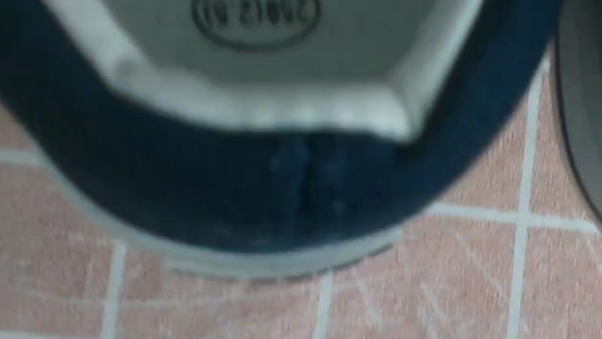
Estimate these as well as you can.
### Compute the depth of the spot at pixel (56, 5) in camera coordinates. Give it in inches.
2.8 inches, roughly.

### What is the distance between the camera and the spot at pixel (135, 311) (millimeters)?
I'd say 213 millimeters.

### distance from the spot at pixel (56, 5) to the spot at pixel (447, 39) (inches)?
1.2 inches

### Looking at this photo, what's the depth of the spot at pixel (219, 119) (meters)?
Around 0.065 meters.

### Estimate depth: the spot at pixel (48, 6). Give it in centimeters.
Somewhere near 7.1 centimeters.

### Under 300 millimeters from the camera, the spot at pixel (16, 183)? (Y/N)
Y

